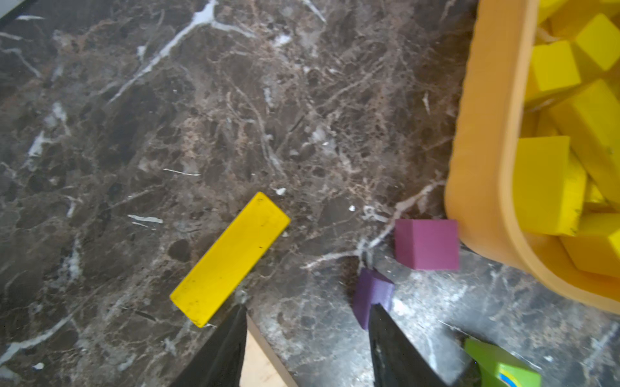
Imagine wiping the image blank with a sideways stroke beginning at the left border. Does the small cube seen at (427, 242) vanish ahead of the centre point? no
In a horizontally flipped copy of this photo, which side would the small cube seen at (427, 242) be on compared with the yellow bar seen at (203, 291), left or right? left
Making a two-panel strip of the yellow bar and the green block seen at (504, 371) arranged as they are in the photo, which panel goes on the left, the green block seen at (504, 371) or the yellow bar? the yellow bar
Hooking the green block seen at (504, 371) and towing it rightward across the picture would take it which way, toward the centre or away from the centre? away from the centre
